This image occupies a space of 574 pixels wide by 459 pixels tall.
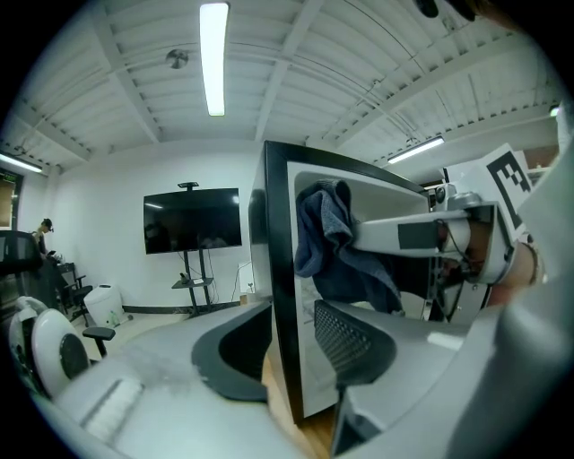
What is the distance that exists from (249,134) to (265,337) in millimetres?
2727

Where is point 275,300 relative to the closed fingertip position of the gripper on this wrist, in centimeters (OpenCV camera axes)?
(-2.3, 0.9, 0.8)

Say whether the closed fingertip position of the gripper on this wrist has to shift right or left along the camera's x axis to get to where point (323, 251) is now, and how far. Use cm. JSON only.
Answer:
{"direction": "right", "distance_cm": 2.1}

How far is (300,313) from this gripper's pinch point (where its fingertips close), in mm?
34

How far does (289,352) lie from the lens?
0.12 metres

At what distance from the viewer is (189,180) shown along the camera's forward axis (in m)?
1.71

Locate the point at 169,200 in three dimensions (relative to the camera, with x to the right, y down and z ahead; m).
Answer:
(-1.486, -0.405, 1.310)

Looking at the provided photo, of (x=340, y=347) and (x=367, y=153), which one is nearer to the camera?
(x=340, y=347)

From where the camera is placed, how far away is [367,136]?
2.07 m

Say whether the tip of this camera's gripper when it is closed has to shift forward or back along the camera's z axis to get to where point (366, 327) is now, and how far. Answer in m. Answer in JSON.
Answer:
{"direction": "back", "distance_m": 0.057}

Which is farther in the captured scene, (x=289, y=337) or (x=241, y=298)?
(x=241, y=298)

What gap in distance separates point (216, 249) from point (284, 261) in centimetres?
193.3

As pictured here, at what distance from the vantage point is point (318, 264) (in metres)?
0.12

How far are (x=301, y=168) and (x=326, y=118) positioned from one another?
2.54m

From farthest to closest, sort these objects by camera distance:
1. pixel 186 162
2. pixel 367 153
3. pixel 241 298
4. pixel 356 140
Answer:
pixel 367 153 > pixel 356 140 > pixel 186 162 > pixel 241 298

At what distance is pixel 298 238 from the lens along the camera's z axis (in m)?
0.12

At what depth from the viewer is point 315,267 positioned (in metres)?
0.12

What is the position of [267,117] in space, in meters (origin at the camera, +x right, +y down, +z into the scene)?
(-0.342, -1.657, 1.584)

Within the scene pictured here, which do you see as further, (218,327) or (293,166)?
(293,166)

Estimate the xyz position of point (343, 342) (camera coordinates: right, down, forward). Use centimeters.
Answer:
(3.0, 6.3, 6.3)

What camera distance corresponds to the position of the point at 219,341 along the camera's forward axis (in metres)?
0.04

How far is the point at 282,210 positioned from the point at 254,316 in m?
0.09

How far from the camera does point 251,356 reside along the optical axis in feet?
0.21

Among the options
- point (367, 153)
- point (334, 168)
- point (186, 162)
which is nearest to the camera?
point (334, 168)

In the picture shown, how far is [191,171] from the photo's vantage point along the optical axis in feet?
5.65

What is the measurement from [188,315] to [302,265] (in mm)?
2450

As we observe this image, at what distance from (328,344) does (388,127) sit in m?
3.06
